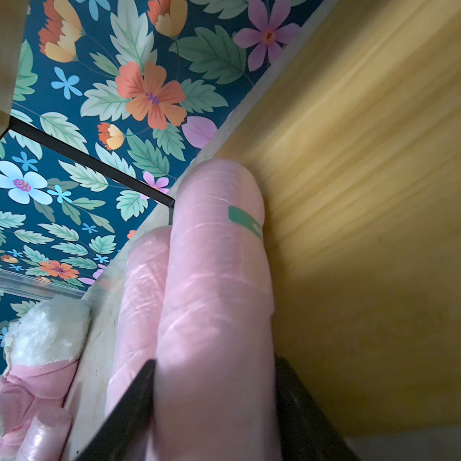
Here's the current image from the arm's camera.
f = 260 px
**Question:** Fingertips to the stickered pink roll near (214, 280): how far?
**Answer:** Estimated at 3.2 centimetres.

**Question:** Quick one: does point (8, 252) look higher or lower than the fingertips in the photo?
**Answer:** Point (8, 252) is higher in the photo.

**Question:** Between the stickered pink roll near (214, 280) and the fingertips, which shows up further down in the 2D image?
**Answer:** The fingertips are further down in the 2D image.

